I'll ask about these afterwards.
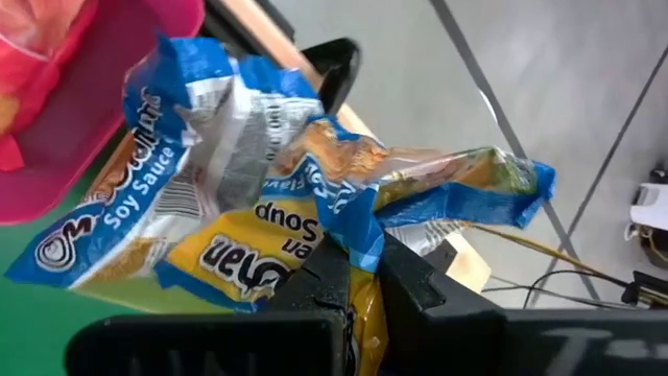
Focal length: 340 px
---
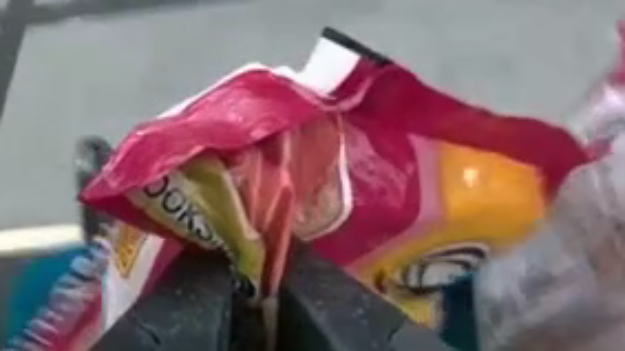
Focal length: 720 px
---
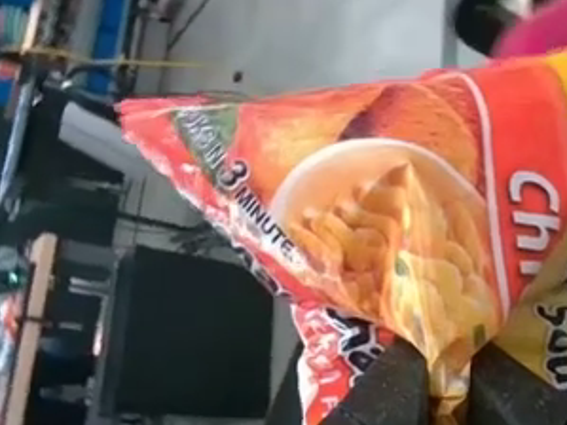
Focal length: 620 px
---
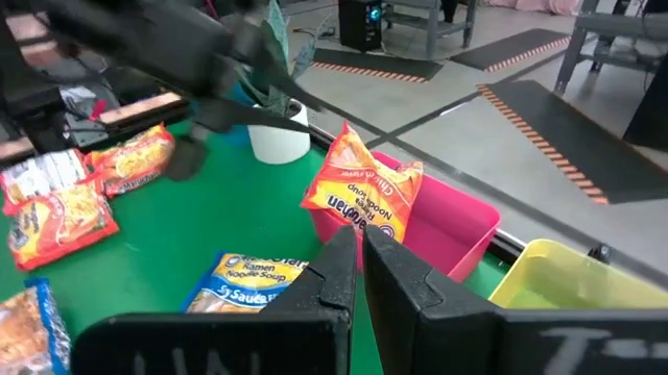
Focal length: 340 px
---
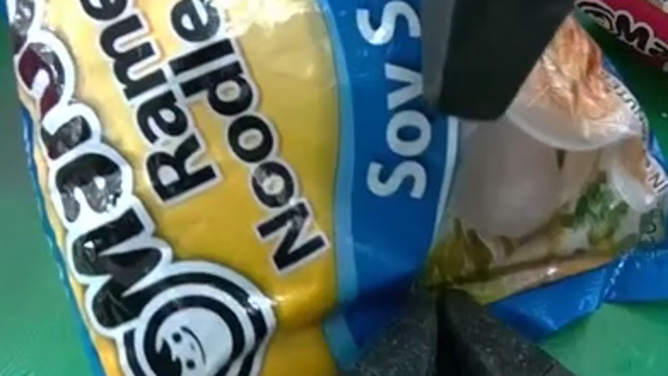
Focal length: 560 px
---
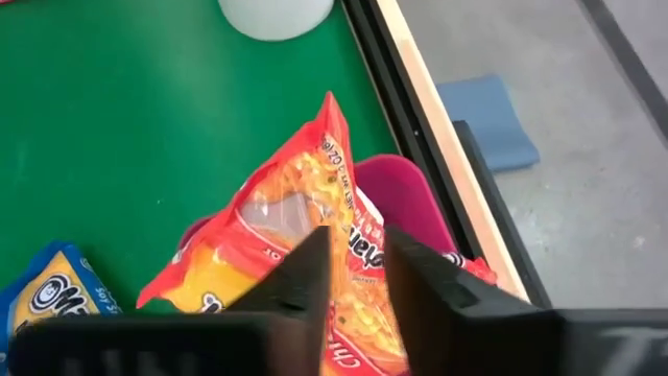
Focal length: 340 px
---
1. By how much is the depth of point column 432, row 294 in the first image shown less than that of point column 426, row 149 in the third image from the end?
182.2 cm
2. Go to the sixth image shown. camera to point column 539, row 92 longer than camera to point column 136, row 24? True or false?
true
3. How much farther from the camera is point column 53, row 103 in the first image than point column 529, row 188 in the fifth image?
6.8 cm
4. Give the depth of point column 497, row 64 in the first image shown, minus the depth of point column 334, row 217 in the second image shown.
159.4 cm
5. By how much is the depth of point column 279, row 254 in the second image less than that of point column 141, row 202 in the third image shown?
341.5 cm
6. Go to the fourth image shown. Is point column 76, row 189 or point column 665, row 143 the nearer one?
point column 76, row 189
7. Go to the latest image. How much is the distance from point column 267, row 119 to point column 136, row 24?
13.7 cm
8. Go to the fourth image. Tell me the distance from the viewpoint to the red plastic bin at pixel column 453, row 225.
37.4 cm
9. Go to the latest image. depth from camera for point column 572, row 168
106.0 cm
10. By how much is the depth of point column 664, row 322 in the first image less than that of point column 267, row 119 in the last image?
20.4 cm
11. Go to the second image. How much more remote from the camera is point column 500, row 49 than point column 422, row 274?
126.3 cm
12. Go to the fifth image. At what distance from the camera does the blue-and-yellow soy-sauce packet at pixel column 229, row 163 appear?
8.6 cm
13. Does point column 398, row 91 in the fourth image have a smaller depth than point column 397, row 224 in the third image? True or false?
false
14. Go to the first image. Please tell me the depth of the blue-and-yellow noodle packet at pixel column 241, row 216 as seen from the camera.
12.3 cm
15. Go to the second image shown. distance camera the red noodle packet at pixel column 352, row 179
11.0 cm
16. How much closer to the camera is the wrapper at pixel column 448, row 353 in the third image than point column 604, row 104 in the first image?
229.1 cm
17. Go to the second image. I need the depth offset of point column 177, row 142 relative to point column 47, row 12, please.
-145.6 cm
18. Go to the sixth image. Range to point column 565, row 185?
104.6 cm
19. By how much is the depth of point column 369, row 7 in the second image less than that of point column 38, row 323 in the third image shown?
81.8 cm
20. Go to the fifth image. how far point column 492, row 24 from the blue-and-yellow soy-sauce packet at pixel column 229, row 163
4.3 cm
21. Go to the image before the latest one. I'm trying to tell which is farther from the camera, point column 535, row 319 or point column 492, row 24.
point column 535, row 319
